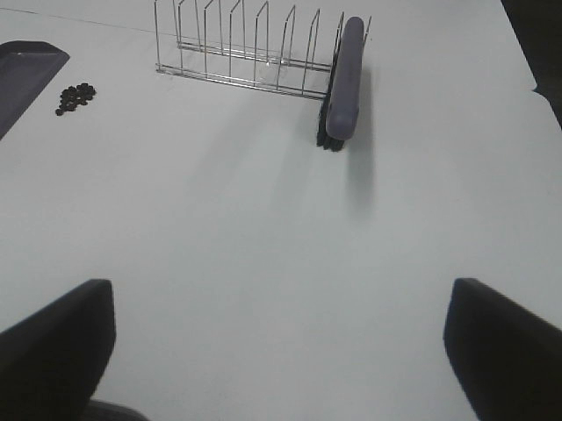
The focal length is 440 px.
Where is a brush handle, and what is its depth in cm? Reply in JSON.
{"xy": [344, 98], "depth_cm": 40.0}
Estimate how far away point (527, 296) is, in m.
0.432
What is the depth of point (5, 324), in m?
0.370
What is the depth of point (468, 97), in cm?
67.5
